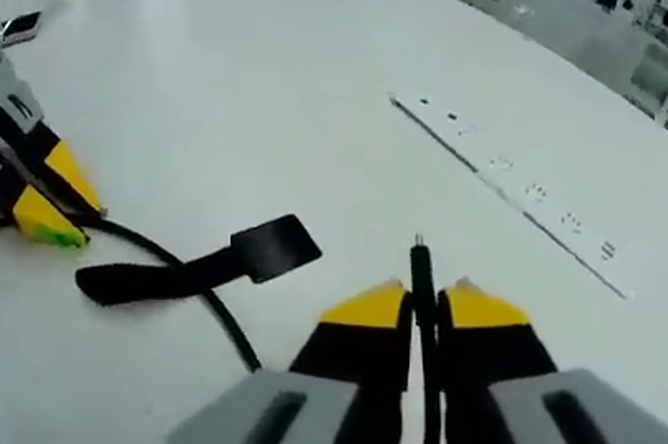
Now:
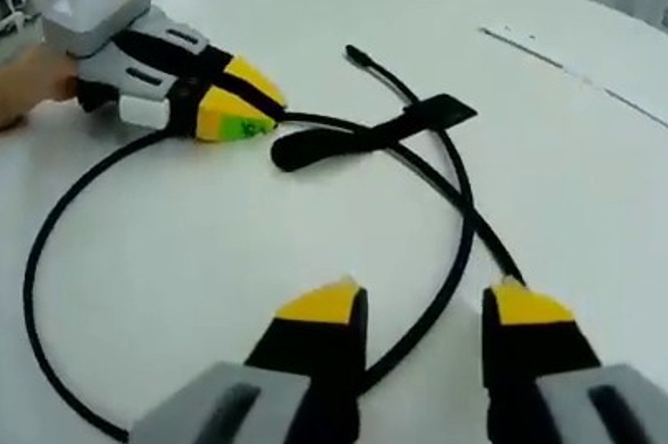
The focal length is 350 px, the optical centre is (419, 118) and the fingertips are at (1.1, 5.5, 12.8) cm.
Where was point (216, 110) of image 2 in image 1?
[28, 216]
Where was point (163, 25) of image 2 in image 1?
[7, 87]
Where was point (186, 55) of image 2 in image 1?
[17, 133]
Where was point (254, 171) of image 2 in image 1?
[67, 293]
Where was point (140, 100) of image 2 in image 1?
out of view
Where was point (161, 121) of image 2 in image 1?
out of view
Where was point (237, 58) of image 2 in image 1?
[63, 143]
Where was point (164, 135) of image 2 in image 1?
[3, 223]
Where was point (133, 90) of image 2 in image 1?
out of view
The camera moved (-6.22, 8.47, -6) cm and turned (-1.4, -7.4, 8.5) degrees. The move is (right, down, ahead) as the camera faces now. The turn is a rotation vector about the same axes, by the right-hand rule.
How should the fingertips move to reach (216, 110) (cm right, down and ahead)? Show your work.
Same point in image 1: (28, 216)
Lens distortion: too large to triangulate
Estimated depth ≈ 17.8 cm
Right of the camera ≈ -11.8 cm
Down from the camera ≈ -0.5 cm
Offset = (right, down, depth) − fingertips = (-11.8, -0.5, 17.8) − (1.1, 5.5, 12.8) = (-12.9, -6.0, 5.0) cm
Is that point where the fingertips would close? no
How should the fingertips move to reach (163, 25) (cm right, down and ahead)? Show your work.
Same point in image 1: (7, 87)
Lens distortion: too large to triangulate
Estimated depth ≈ 19.1 cm
Right of the camera ≈ -18.0 cm
Down from the camera ≈ -6.5 cm
Offset = (right, down, depth) − fingertips = (-18.0, -6.5, 19.1) − (1.1, 5.5, 12.8) = (-19.1, -12.0, 6.3) cm
Is that point where the fingertips would close? no
